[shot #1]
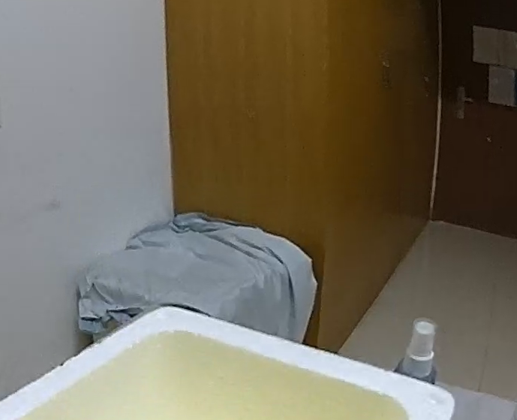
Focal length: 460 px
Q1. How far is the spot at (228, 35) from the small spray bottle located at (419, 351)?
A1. 1.31 m.

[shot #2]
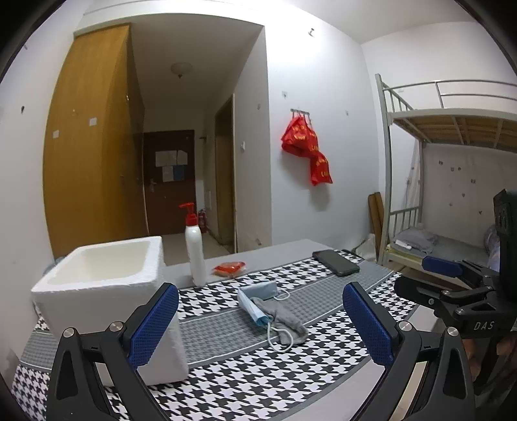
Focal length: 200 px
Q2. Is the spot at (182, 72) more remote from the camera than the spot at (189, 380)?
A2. Yep.

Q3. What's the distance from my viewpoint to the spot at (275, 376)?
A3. 0.21 m.

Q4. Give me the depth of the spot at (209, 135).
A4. 3.10 m.

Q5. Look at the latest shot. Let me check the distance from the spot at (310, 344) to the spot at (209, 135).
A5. 3.44 m.

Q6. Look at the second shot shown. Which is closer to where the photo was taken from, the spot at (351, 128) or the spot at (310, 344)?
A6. The spot at (310, 344).

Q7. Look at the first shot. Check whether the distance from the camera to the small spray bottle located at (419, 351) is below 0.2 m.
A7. Nope.

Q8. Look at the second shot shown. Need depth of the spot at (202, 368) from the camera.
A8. 0.22 m.

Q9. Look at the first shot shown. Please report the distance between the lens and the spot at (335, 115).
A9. 1.40 m.

